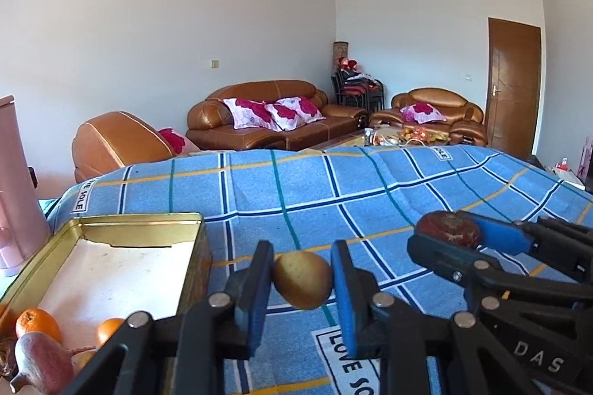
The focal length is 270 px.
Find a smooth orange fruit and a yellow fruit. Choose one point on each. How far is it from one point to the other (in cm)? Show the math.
Smooth orange fruit: at (106, 328), depth ≈ 13.7 cm
Yellow fruit: at (303, 280), depth ≈ 10.1 cm
Difference in the image plane ≈ 15.8 cm
Depth difference = 13.7 - 10.1 = 3.6 cm
Total distance = √(difference in the image plane² + depth difference²) = √(15.8² + 3.6²) = 16.2 cm
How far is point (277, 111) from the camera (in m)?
2.568
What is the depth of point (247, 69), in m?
2.912
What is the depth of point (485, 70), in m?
3.014
